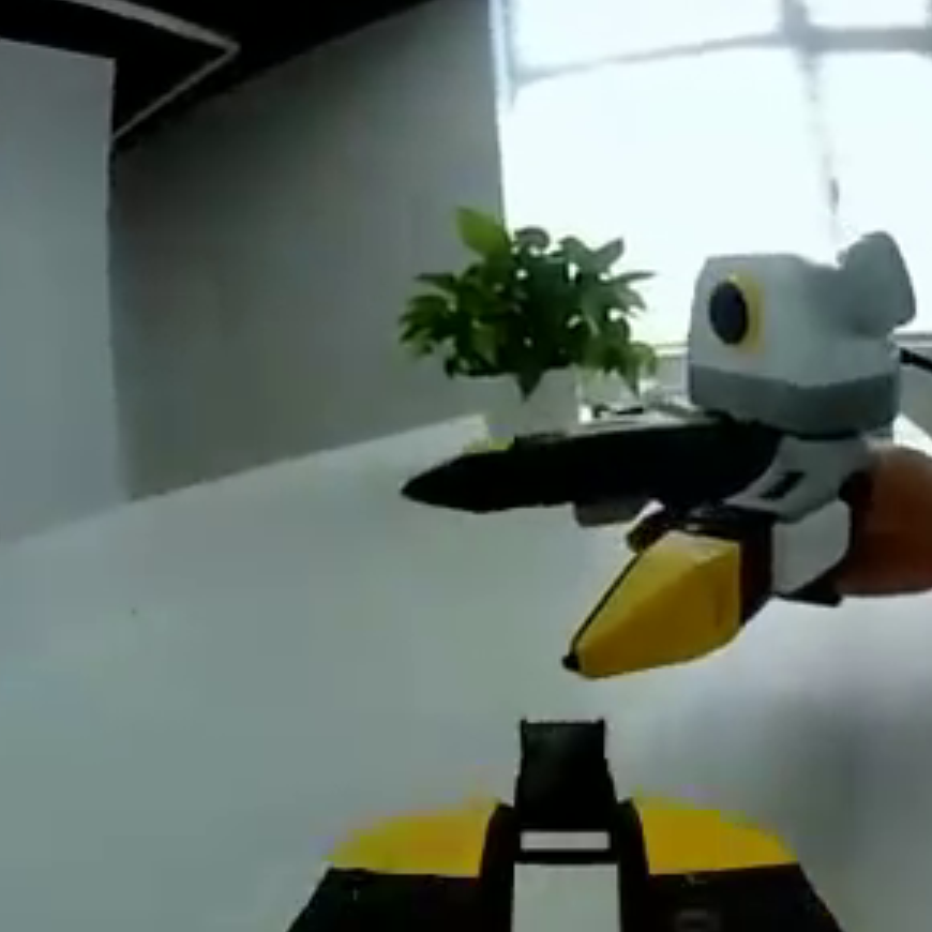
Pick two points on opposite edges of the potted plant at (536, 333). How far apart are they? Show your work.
Actual size ≈ 35.7 cm
Opposite edges: (404, 305), (653, 359)
Size in the image = √((653 − 404)² + (359 − 305)²) = 255 px
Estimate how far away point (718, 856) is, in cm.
8.3
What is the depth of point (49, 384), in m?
1.88
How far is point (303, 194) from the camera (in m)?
2.51
